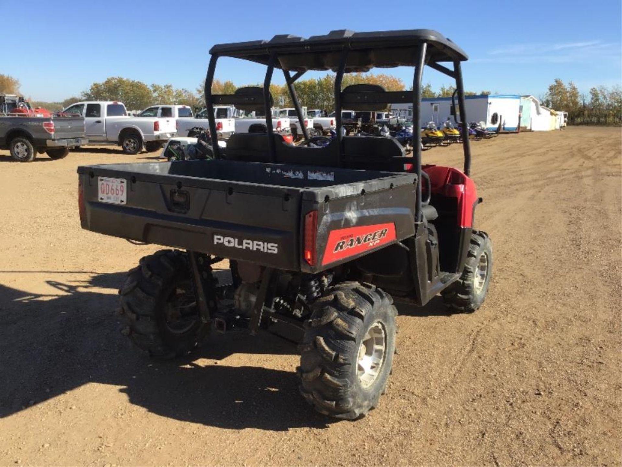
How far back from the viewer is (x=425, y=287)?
13.5 feet

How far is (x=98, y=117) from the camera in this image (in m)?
21.4

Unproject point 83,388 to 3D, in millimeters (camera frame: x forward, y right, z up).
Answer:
(3887, -1621, -1100)

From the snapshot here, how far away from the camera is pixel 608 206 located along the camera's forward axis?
1184 centimetres

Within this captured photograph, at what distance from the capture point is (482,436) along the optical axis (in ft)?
11.0

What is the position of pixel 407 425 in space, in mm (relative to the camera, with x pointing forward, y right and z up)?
(3479, 612, -1226)

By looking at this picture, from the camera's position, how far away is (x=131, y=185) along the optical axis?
3.53 m

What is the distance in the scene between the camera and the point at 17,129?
1761 cm

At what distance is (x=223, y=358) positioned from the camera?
4.43m

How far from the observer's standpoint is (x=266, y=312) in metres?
3.64

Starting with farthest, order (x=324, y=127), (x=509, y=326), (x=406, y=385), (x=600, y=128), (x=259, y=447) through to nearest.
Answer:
(x=600, y=128), (x=324, y=127), (x=509, y=326), (x=406, y=385), (x=259, y=447)

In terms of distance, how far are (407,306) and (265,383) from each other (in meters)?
2.18

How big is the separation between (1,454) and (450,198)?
389 centimetres

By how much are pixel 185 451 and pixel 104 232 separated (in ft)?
5.00

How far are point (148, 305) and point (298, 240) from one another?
66.2 inches

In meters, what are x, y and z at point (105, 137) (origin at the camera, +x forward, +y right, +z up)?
(21.44, -8.08, 3.76)

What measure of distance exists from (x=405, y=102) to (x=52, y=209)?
825 cm

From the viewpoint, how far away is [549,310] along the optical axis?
5.53 m

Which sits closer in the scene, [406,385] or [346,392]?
[346,392]

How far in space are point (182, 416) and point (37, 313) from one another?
93.5 inches

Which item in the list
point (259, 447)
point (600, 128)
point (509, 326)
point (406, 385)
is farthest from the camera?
point (600, 128)

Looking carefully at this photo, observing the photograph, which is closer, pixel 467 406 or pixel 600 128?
pixel 467 406

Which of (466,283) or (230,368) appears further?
(466,283)
